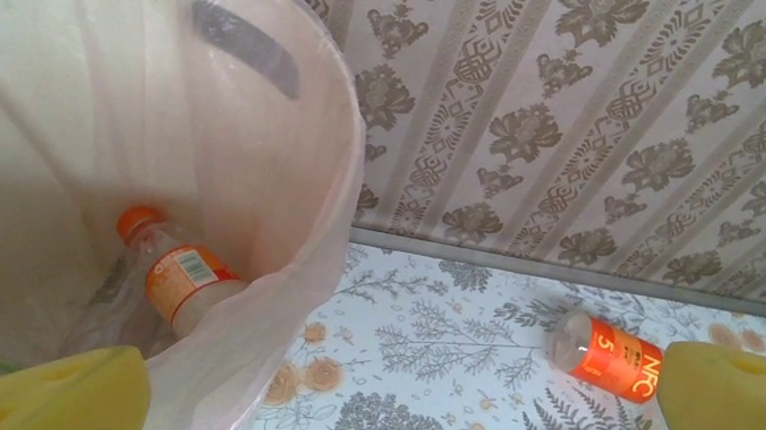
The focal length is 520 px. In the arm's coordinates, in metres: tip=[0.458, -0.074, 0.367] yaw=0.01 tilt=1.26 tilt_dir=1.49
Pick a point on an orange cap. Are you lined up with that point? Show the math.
Orange cap: at (138, 219)
Where the gripper would land if it went straight down: below the image
Error right in the image ≈ -0.140 m
Error up in the image ≈ 0.221 m
Image right, in the arm's axes = (cos(yaw), sin(yaw)) = (cos(0.01), sin(0.01)) = (1.000, 0.010)
Image up, in the arm's axes = (-sin(yaw), cos(yaw)) = (-0.010, 1.000)
Move = error right × image right + error up × image up = -0.140 × (1.000, 0.010) + 0.221 × (-0.010, 1.000) = (-0.142, 0.220) m
New position = tip + move = (0.458, -0.074) + (-0.142, 0.220) = (0.316, 0.146) m
Length of the move = √((-0.142)² + 0.220²) = 0.262 m
Lined up (within 0.02 m)? 0.262 ≥ 0.02, so no
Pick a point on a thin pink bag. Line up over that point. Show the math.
Thin pink bag: at (303, 298)
Where the gripper would land if it went straight down: below the image
Error right in the image ≈ -0.017 m
Error up in the image ≈ 0.047 m
Image right, in the arm's axes = (cos(yaw), sin(yaw)) = (cos(0.01), sin(0.01)) = (1.000, 0.010)
Image up, in the arm's axes = (-sin(yaw), cos(yaw)) = (-0.010, 1.000)
Move = error right × image right + error up × image up = -0.017 × (1.000, 0.010) + 0.047 × (-0.010, 1.000) = (-0.017, 0.047) m
New position = tip + move = (0.458, -0.074) + (-0.017, 0.047) = (0.441, -0.027) m
Length of the move = √((-0.017)² + 0.047²) = 0.050 m
Lined up before moving (within 0.02 m)? 0.050 ≥ 0.02, so no
